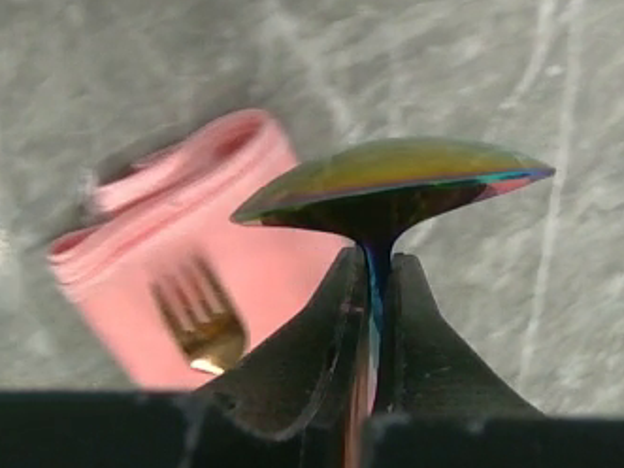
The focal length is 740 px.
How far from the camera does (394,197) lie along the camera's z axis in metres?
0.11

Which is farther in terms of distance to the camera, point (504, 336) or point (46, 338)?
point (504, 336)

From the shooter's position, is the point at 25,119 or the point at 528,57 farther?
the point at 528,57

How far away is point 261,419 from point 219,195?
0.18m

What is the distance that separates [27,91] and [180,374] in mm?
113

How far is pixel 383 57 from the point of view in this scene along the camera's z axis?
0.926ft

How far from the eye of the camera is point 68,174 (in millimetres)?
248

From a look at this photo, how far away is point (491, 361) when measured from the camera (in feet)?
1.23

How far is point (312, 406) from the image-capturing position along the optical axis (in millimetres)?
75

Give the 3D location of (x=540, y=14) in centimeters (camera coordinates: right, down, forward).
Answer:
(10.0, -9.6, 30.8)

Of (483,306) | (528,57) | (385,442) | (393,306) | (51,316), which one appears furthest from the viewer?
(483,306)

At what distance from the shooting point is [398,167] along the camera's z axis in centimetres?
11.2

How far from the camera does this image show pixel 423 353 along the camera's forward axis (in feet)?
0.30

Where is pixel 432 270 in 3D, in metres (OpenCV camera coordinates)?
(0.055, 0.017, 0.333)

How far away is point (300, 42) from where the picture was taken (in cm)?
26.5

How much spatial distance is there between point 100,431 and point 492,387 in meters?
0.05

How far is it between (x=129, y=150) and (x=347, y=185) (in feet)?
0.51

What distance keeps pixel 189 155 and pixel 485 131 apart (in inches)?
5.35

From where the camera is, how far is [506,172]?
0.349 feet

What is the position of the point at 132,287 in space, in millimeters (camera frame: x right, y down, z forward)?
(-58, 17, 254)

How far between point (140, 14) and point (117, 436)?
223 mm

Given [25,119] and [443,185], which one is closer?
[443,185]

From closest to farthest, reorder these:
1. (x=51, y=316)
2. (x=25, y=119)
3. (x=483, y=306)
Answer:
(x=25, y=119)
(x=51, y=316)
(x=483, y=306)
